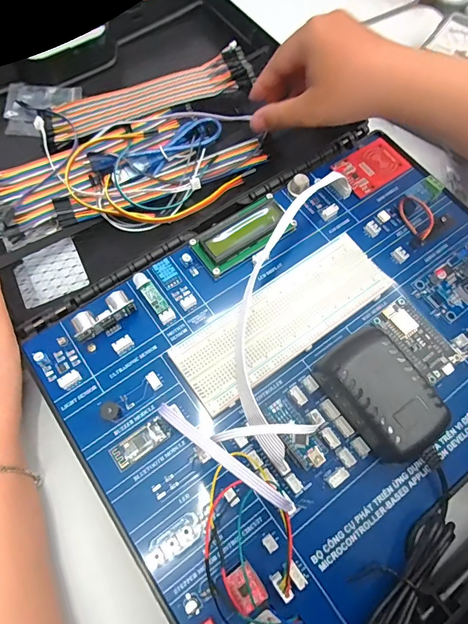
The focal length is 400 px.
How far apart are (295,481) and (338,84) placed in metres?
0.269

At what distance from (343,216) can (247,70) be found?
0.596ft

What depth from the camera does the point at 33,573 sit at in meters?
0.231

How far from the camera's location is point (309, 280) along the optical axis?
0.297 metres

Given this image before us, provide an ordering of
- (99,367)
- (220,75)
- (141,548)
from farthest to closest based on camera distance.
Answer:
1. (220,75)
2. (99,367)
3. (141,548)

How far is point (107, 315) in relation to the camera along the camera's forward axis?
0.272 metres

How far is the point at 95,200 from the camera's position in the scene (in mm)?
346

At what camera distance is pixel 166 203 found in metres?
0.357

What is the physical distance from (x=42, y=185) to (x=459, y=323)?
1.161 ft

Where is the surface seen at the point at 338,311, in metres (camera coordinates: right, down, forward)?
(0.076, -0.001, 0.290)

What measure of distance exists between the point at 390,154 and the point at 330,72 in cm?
10.6

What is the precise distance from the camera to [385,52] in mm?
264

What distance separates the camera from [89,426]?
0.860ft

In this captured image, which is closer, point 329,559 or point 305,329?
point 329,559

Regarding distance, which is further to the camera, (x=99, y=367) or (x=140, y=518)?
(x=99, y=367)

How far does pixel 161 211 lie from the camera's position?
346 millimetres

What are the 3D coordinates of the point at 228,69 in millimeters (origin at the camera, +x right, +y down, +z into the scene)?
(-5, -240, 395)

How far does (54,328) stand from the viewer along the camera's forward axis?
0.931ft

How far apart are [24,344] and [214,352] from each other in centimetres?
13.3

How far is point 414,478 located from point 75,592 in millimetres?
232

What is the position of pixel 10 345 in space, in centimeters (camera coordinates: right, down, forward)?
(-14.9, 2.2, 26.7)

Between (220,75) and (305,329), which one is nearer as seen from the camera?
(305,329)

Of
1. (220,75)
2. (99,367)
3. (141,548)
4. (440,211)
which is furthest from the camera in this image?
(220,75)
